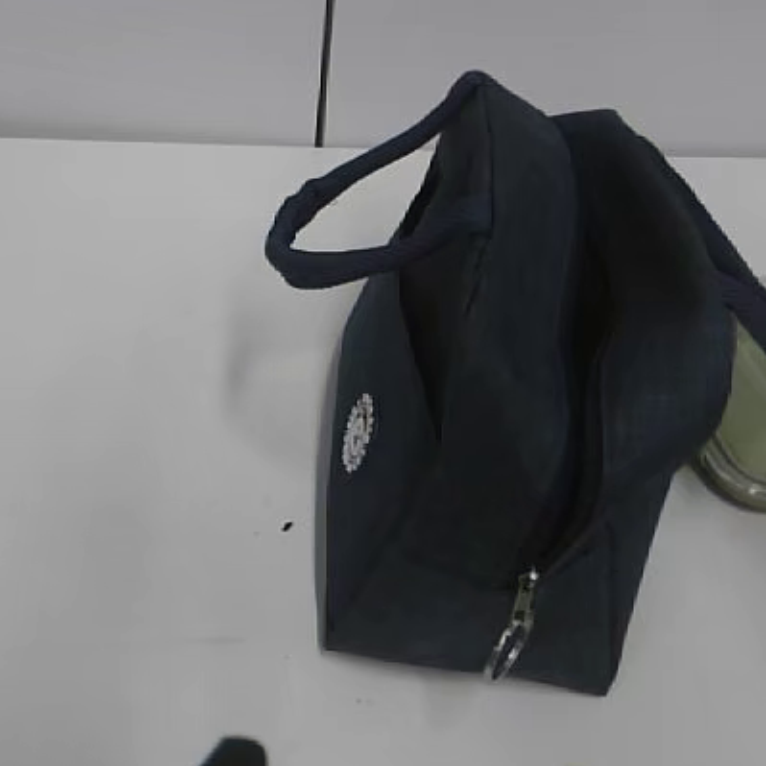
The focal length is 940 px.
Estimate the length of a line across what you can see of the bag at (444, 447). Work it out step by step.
True size ≈ 23.8 cm
Edge pixels: (323, 616), (658, 152)
Size in pixels = √((658 − 323)² + (616 − 152)²) = 572 px
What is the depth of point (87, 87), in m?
0.707
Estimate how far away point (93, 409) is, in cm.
50.9
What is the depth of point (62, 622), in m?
0.410
